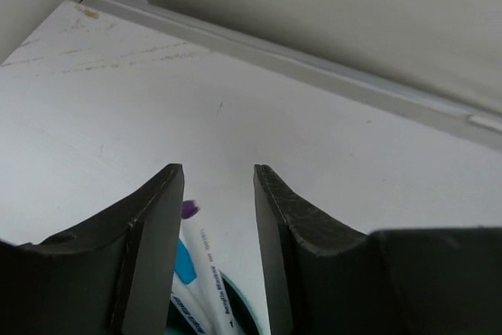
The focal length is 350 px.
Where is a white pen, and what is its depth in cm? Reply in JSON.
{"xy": [211, 283], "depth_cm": 20.8}
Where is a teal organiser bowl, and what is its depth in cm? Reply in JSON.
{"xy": [177, 321], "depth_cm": 20.5}
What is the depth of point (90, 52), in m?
0.445
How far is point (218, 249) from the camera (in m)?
0.308
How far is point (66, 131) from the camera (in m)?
0.390
